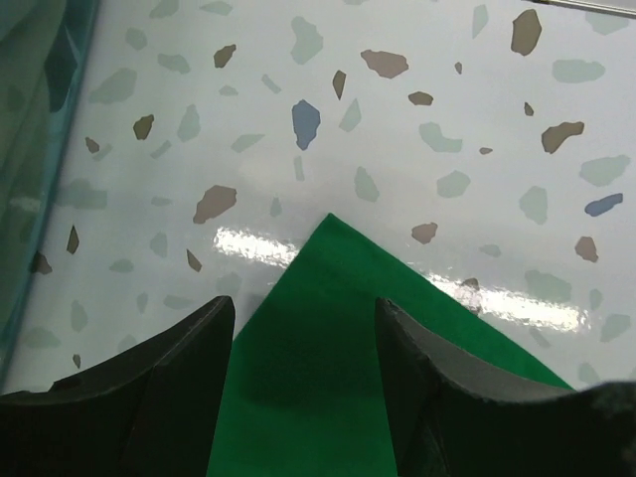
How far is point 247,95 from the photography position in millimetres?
171

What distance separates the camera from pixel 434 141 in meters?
0.16

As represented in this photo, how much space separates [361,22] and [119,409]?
0.560ft

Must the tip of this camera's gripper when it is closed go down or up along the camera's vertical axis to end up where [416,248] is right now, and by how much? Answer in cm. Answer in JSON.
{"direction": "up", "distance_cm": 2.1}

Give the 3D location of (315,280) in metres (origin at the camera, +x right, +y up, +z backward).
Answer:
(-0.004, -0.016, -0.164)

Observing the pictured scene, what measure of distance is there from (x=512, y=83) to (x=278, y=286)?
0.13 m

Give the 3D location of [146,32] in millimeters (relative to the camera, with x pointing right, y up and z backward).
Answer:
(-82, 97, -177)

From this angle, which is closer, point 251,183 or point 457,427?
point 457,427

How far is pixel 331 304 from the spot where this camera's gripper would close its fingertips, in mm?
18

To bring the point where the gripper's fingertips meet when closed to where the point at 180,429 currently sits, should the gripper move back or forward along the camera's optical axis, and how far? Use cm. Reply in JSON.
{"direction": "back", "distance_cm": 5.6}

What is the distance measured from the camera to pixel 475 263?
160 millimetres

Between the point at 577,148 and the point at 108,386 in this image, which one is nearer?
the point at 108,386

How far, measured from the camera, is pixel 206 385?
0.369ft

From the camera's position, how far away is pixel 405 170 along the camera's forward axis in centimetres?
16.4

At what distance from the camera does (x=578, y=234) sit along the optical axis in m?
0.16

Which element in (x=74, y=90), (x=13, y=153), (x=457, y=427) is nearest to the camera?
(x=457, y=427)

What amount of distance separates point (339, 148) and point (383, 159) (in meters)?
0.02

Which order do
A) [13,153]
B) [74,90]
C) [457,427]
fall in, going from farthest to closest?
[74,90] > [13,153] > [457,427]

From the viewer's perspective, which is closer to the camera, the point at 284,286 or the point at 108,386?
the point at 108,386

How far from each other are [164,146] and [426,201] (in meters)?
0.12

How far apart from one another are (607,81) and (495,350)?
121 millimetres

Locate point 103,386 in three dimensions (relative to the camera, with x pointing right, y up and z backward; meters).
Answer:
(-0.040, -0.026, -0.069)

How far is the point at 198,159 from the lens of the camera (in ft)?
0.56

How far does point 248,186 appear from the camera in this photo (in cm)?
16.9

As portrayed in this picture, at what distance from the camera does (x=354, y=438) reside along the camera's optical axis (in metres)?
0.16

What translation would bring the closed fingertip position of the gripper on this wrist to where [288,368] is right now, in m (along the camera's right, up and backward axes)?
(-0.007, -0.029, -0.014)

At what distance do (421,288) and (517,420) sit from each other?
0.12 metres
